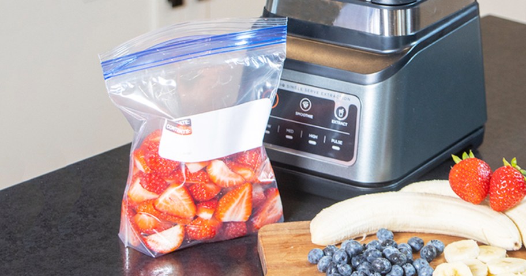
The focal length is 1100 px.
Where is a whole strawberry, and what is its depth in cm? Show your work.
Location: (470, 178)
Endpoints: (463, 153), (477, 203)
Size in pixels = sqrt((477 - 463)^2 + (203 - 153)^2) = 52 px
Real size: about 4.8 cm
Depth = focal length * real size / size in pixels = 1100 * 4.8 / 52 = 101.5 cm
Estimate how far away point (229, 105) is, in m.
0.963
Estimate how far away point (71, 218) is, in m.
1.036
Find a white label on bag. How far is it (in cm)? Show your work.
Location: (215, 132)
Endpoints: (160, 148), (268, 117)
Size in pixels = sqrt((268 - 160)^2 + (148 - 117)^2) = 112 px
Real size: about 9.8 cm
Depth = focal length * real size / size in pixels = 1100 * 9.8 / 112 = 96.2 cm
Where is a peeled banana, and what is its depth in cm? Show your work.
Location: (412, 219)
Endpoints: (315, 216), (513, 223)
Size in pixels = sqrt((513 - 315)^2 + (223 - 216)^2) = 198 px
Real size: about 17.8 cm
Depth = focal length * real size / size in pixels = 1100 * 17.8 / 198 = 98.9 cm
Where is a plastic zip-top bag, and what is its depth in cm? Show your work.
Location: (198, 131)
Endpoints: (184, 246), (212, 20)
Size in pixels = sqrt((212 - 184)^2 + (246 - 20)^2) = 228 px
Real size: about 20.0 cm
Depth = focal length * real size / size in pixels = 1100 * 20.0 / 228 = 96.5 cm
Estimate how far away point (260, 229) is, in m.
0.999
